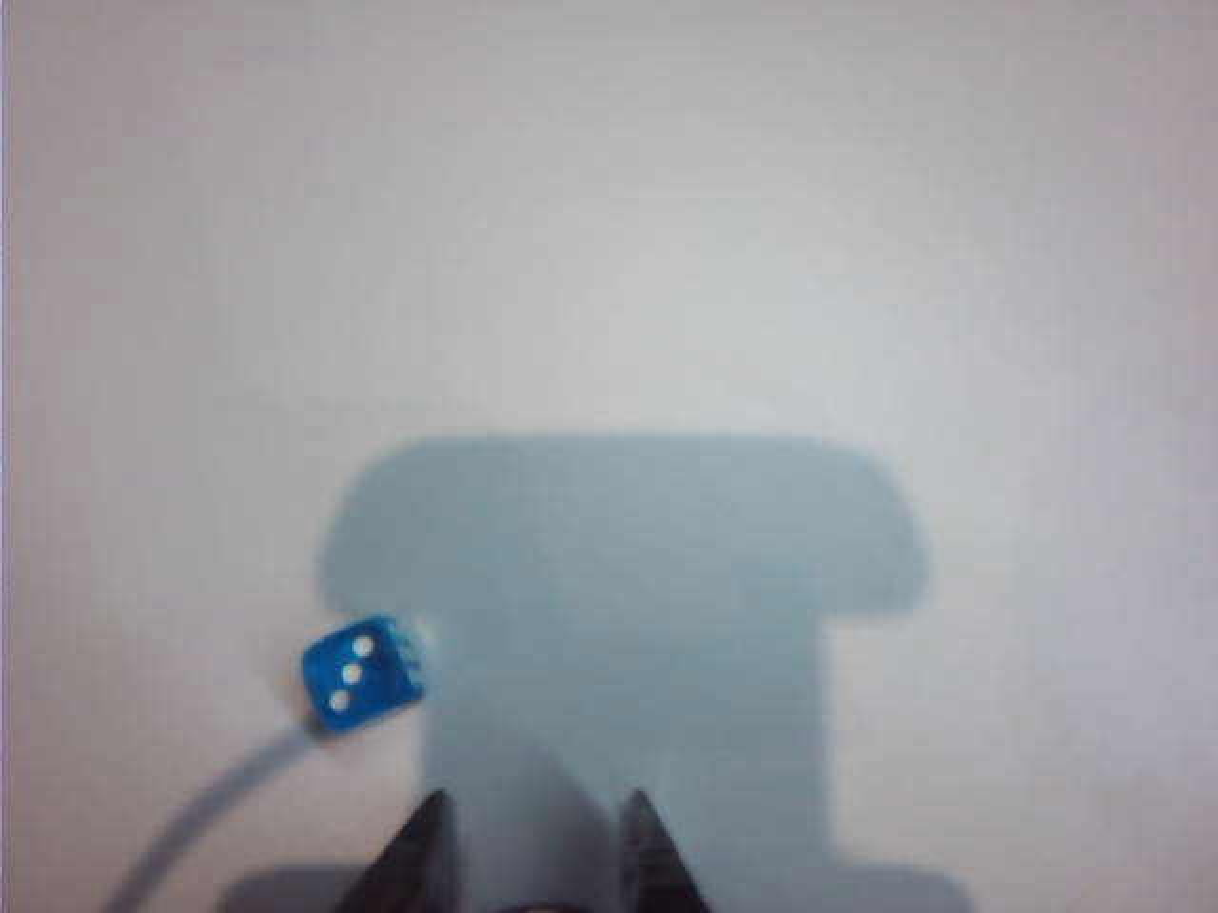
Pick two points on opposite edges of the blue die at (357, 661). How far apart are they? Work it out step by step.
Physical span ≈ 1.1 cm
Edges: (343, 630), (380, 714)
Apparent span = √((380 − 343)² + (714 − 630)²) = 92 px
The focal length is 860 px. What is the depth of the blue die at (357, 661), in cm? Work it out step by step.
Depth = focal length × physical span ÷ apparent span = 860 × 1.1 ÷ 92 = 10.3 cm
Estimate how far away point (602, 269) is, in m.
0.14
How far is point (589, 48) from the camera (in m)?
0.15
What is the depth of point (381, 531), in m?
0.12
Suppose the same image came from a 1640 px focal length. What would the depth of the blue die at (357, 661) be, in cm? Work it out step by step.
Depth = focal length × physical span ÷ apparent span = 1640 × 1.1 ÷ 92 = 19.6 cm
